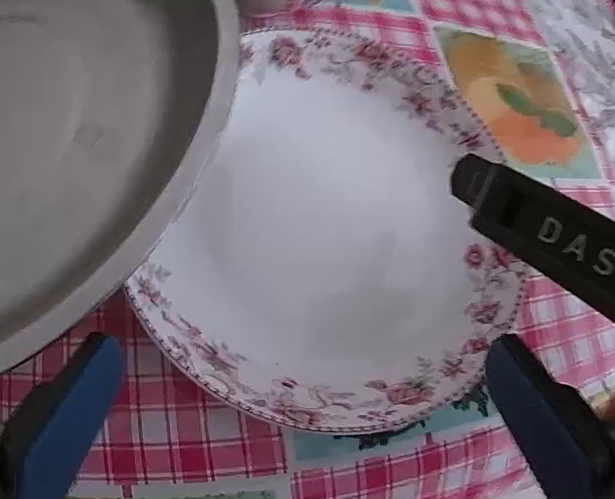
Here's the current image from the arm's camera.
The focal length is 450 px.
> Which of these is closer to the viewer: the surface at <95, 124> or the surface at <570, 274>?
The surface at <570, 274>
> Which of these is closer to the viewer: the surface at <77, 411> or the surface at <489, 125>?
The surface at <77, 411>
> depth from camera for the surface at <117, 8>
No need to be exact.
0.16 m
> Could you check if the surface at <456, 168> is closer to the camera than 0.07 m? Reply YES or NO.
NO
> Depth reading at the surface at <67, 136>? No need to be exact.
0.15 m
